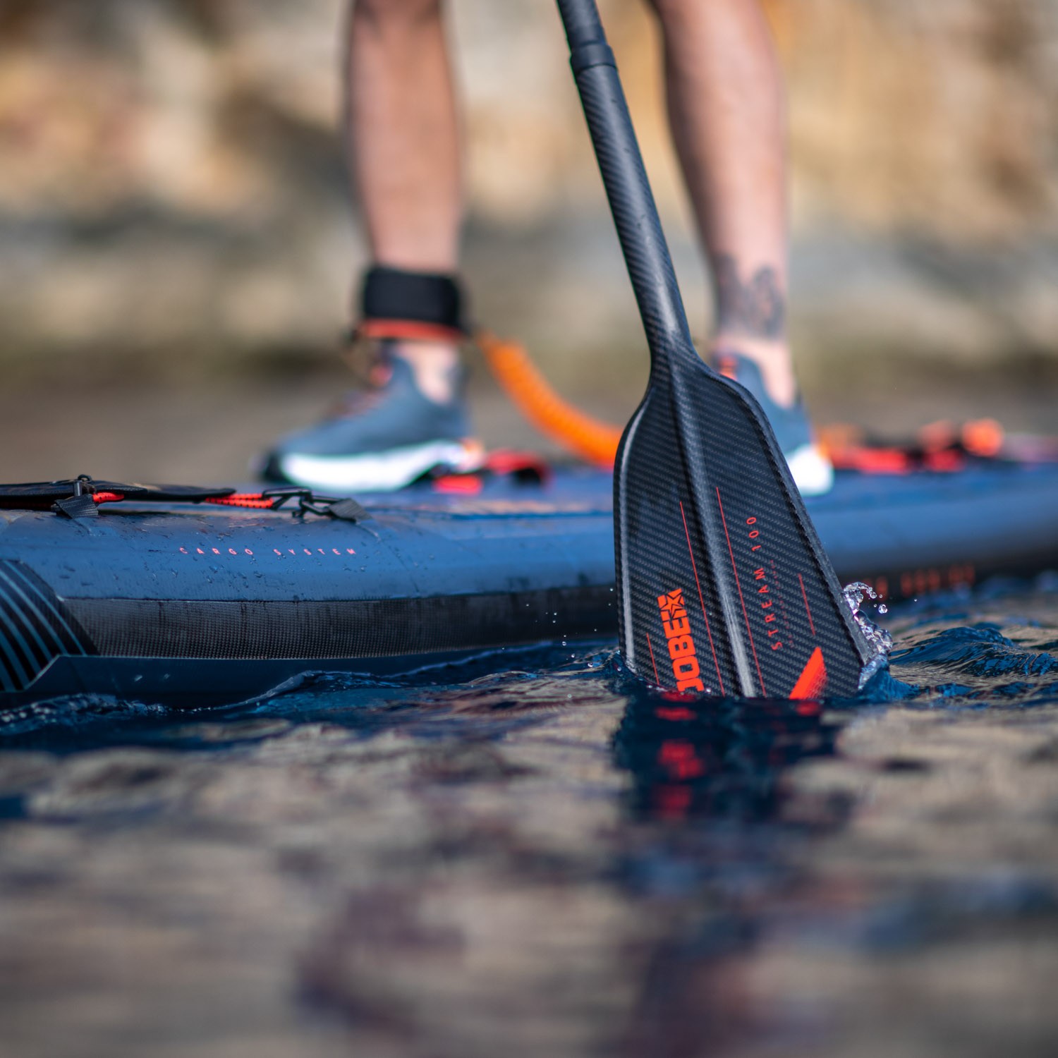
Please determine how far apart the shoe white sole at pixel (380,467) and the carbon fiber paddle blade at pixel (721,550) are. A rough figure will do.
0.6 m
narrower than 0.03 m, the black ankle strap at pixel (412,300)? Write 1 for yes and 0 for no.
0
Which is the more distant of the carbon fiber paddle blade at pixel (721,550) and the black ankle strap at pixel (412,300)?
The black ankle strap
